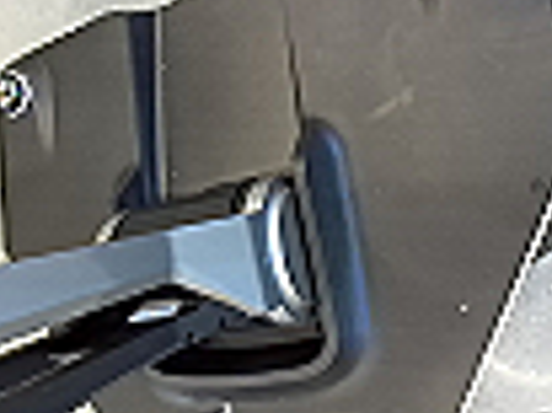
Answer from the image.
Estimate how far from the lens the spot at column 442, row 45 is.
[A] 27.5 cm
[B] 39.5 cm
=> [B] 39.5 cm
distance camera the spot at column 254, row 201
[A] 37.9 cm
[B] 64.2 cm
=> [A] 37.9 cm
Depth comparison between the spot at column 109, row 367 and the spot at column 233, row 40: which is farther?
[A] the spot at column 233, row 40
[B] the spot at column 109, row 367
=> [A] the spot at column 233, row 40
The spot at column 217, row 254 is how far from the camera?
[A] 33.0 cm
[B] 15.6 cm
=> [A] 33.0 cm
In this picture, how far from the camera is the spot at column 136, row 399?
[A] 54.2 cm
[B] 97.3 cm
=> [A] 54.2 cm
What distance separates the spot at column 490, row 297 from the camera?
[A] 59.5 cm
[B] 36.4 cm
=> [B] 36.4 cm
